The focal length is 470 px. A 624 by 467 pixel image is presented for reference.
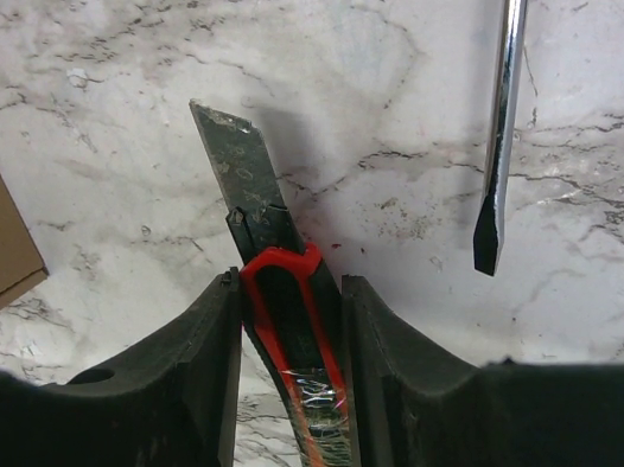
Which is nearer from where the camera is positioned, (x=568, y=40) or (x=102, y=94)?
(x=568, y=40)

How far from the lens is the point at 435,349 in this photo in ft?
0.28

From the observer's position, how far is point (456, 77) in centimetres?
12.2

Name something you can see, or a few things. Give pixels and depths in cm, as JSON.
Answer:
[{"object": "knife", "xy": [284, 324], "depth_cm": 14.2}]

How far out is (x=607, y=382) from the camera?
0.107ft

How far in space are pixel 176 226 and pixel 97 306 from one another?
6.1 cm

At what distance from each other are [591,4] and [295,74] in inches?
2.98

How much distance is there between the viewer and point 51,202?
0.586ft

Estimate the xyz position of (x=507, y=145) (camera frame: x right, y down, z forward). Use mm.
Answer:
(49, -22, 115)

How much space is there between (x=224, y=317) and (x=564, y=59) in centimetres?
10.5

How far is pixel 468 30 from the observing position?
4.58 inches

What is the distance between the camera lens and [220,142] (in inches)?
4.92

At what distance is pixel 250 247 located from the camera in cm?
13.4

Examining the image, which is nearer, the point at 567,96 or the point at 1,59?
the point at 567,96

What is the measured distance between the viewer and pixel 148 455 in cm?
6.2

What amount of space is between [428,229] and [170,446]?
0.10m

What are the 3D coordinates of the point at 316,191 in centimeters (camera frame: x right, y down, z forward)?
(0.1, -1.3, 14.7)

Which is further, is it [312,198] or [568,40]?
[312,198]
